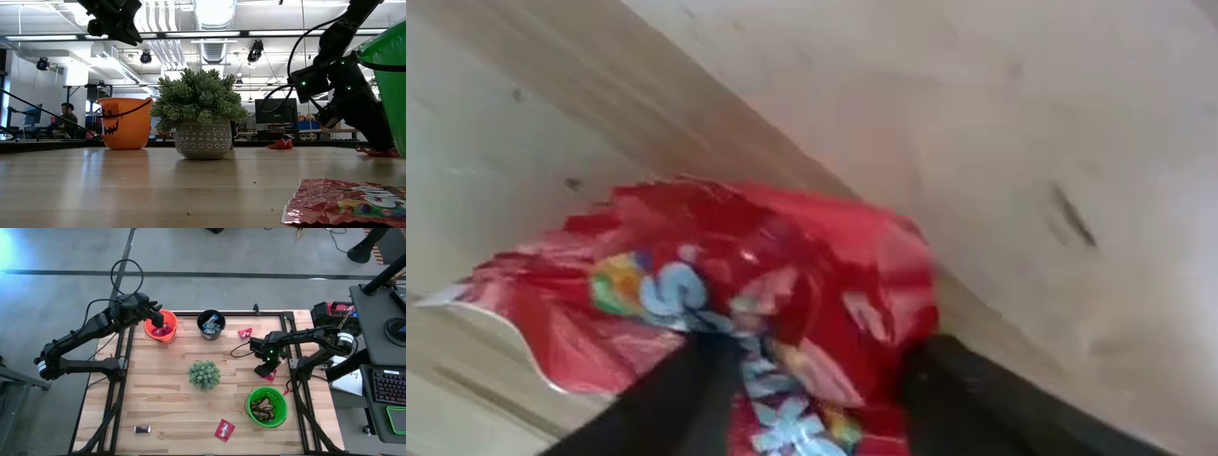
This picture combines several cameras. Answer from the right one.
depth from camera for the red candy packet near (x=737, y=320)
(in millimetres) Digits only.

87

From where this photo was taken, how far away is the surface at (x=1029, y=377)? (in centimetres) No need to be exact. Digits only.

9

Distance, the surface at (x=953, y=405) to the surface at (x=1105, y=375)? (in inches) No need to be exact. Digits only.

1

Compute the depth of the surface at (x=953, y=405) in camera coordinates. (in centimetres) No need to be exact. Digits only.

8

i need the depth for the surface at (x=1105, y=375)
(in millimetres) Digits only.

92

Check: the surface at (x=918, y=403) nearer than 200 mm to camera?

Yep

